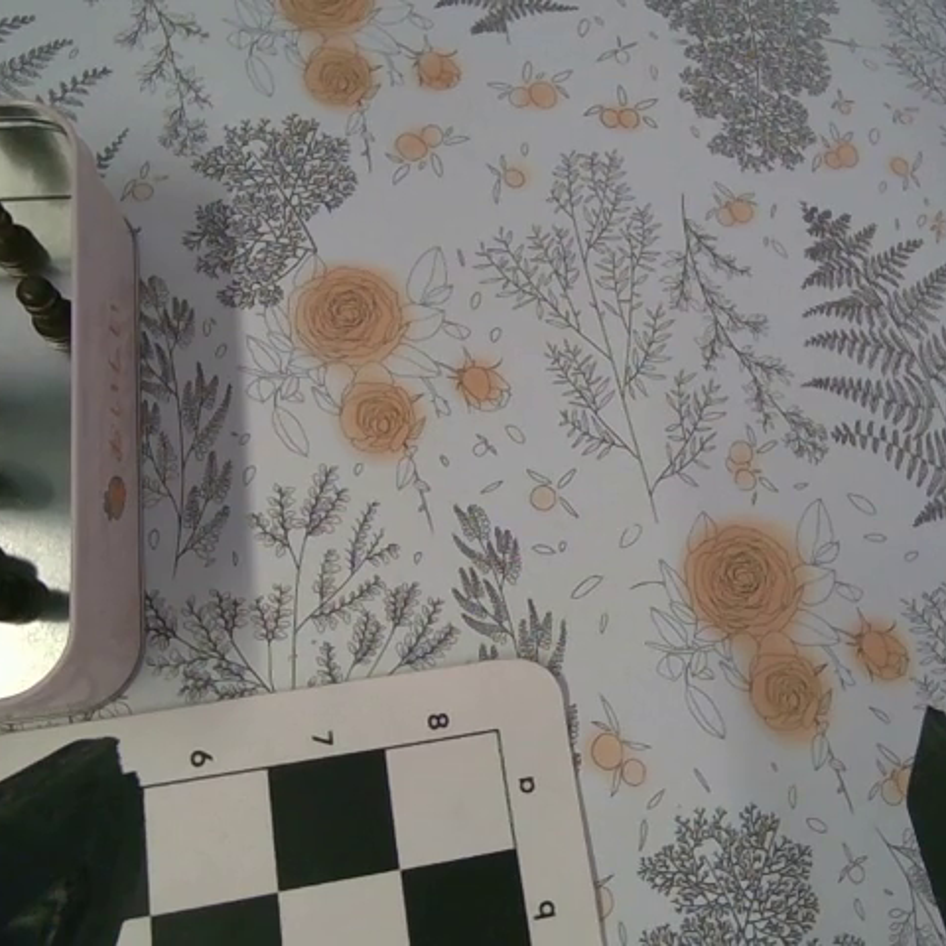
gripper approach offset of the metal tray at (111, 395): 6.8 in
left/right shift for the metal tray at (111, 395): left 5.3 in
